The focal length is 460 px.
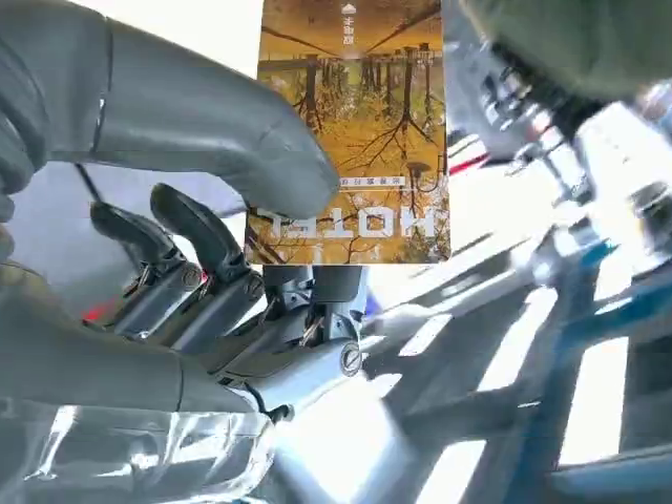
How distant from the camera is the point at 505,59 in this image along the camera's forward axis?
212.7 cm

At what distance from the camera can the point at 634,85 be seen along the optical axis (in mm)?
767

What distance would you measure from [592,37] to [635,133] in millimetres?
1421

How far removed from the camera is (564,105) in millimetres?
2035

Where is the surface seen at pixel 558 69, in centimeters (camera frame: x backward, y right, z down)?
(-78.4, 38.0, -31.2)

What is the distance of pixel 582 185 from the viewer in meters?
2.003

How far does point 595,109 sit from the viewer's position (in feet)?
6.382

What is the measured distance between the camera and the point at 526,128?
212.4 cm

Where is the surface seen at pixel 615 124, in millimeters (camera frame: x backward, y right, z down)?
(-1882, 1149, -524)

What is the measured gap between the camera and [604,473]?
2151 millimetres

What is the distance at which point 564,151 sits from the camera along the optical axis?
2.011 metres

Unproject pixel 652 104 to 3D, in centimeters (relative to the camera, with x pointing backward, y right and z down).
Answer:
(-180.8, 124.8, -58.2)

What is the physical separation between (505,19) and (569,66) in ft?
0.440

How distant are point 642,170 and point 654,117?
211 mm

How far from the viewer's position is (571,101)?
202.5 centimetres
